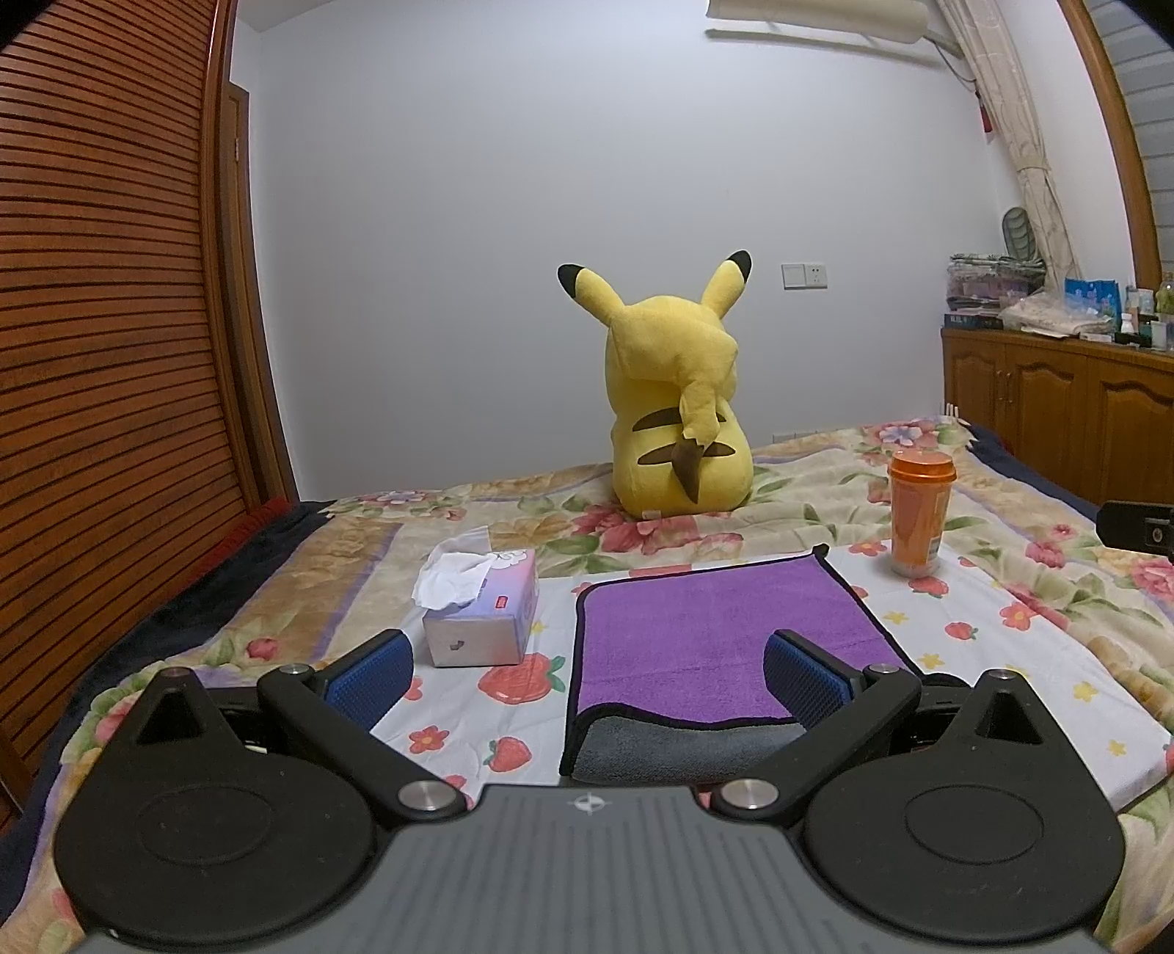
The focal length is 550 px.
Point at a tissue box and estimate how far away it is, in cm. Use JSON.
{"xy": [486, 630], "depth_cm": 48.8}
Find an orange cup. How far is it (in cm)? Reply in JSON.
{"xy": [923, 478], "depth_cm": 50.1}
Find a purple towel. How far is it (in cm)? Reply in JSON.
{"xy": [670, 650], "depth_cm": 48.8}
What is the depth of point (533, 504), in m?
1.028
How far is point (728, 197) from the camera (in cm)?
161.0
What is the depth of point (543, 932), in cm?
3.9
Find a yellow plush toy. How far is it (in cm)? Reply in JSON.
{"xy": [679, 442], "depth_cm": 81.1}
